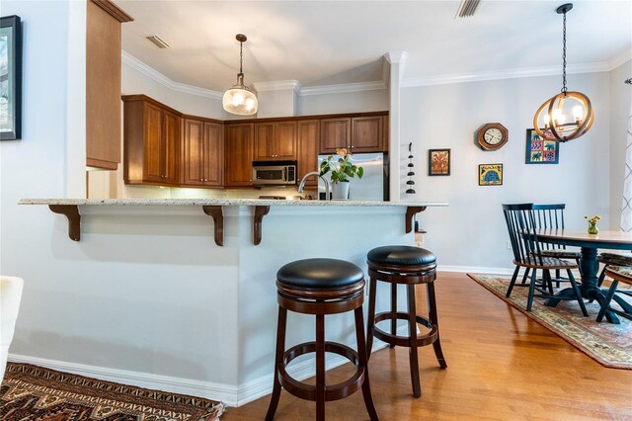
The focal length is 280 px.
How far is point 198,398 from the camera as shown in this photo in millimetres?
1385

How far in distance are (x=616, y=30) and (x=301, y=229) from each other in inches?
165

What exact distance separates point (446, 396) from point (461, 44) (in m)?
3.63

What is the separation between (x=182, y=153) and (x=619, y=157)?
19.3ft

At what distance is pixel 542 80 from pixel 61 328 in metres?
5.70

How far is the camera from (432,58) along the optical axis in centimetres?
363

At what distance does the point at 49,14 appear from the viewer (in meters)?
1.63

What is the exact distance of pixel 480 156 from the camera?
158 inches

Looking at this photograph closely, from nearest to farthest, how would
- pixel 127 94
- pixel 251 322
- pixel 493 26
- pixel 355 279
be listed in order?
1. pixel 355 279
2. pixel 251 322
3. pixel 493 26
4. pixel 127 94

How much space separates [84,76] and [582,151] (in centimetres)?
546

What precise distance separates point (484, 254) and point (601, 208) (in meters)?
1.59

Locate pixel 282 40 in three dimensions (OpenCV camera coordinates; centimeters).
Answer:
(-38, -196, 321)

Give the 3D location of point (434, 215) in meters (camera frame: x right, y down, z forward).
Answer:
(1.77, 0.08, 4.17)

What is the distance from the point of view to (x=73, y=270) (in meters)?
1.57

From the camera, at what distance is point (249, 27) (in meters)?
2.97

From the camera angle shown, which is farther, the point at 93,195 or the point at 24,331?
the point at 93,195

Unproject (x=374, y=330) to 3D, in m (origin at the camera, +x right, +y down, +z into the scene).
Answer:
(0.34, 0.69, 1.60)

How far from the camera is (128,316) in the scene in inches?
58.8

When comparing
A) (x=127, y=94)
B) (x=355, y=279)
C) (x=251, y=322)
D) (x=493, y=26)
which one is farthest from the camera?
(x=127, y=94)

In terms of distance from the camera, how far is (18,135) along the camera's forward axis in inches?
65.1

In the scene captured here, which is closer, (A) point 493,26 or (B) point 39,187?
(B) point 39,187

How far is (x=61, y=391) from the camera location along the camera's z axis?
1.43 metres

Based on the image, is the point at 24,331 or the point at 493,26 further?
the point at 493,26
